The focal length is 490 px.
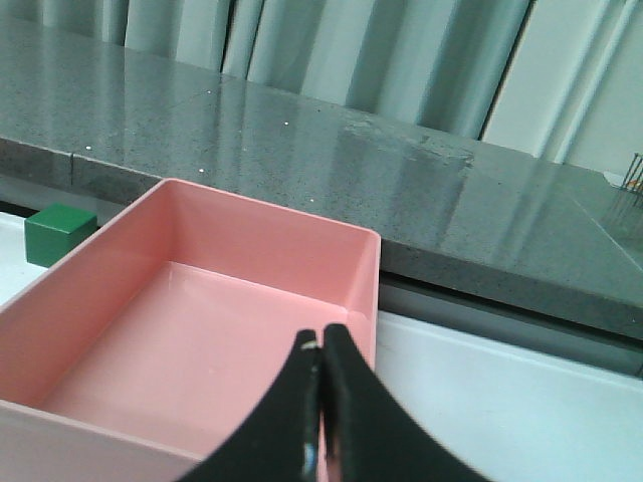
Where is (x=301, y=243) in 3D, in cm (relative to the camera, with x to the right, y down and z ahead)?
(-2.5, 1.4, 53.0)

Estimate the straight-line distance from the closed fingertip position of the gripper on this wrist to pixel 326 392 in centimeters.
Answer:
2.7

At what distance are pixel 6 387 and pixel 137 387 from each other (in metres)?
0.096

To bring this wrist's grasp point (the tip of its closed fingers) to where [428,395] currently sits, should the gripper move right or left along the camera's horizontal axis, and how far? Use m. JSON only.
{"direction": "right", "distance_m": 0.098}

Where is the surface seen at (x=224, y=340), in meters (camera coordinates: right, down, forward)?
(-0.095, 0.104, 0.466)

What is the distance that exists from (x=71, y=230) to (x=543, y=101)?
36.47 inches

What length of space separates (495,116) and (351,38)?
1.170 feet

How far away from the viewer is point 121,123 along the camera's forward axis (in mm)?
677

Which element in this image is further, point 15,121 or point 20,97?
point 20,97

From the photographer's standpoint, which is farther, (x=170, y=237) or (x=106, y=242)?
(x=170, y=237)

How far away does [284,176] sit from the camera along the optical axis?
645 mm

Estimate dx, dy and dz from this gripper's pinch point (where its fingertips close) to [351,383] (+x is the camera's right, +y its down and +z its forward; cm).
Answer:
(0.4, -0.5, -3.0)

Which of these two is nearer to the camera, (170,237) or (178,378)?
(178,378)

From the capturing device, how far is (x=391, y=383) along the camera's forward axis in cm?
47.4

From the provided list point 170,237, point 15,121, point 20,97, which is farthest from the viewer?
point 20,97

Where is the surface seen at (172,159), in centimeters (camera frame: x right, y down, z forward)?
(-18.7, -8.7, 60.2)

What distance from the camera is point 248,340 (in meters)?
0.474

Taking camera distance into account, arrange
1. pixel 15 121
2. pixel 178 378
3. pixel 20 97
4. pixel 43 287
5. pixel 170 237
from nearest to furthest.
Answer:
pixel 43 287, pixel 178 378, pixel 170 237, pixel 15 121, pixel 20 97

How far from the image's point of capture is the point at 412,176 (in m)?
0.763

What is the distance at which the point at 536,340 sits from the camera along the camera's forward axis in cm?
57.0

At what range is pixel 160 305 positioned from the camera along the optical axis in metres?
0.491

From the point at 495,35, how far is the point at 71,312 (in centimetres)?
96.6

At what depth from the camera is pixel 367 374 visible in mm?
90

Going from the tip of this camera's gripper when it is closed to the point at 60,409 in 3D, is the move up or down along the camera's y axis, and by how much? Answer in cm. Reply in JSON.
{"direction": "down", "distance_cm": 9.9}

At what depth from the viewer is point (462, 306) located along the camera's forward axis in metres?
0.565

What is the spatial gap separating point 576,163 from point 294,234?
813 millimetres

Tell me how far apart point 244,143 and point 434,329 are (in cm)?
38.6
